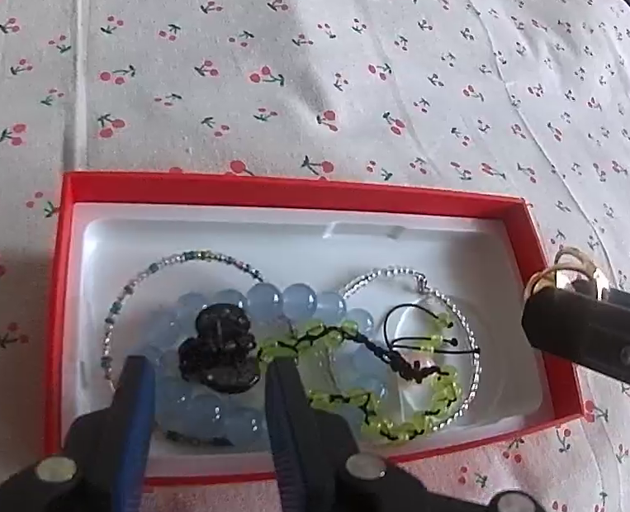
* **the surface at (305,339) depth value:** 152 millimeters
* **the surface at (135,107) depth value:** 222 millimeters
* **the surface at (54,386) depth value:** 112 millimeters
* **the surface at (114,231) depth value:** 150 millimeters
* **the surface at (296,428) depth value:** 91 millimeters
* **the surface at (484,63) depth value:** 349 millimeters
